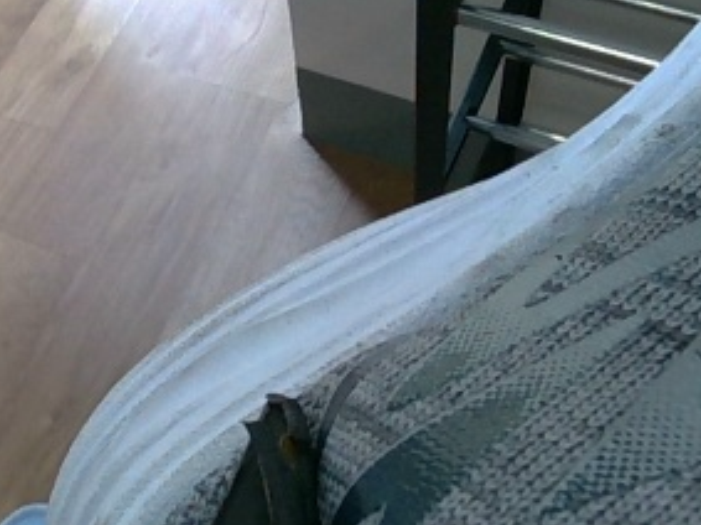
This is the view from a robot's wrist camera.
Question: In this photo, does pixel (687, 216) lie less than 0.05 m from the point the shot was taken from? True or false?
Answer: False.

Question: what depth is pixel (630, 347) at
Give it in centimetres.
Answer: 8.5 cm.

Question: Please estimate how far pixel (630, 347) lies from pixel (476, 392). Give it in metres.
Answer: 0.013 m.

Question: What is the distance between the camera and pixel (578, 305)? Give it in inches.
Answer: 3.8 in.

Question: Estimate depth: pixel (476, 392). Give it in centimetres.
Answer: 8.8 cm.

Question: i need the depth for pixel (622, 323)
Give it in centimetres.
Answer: 9.0 cm.

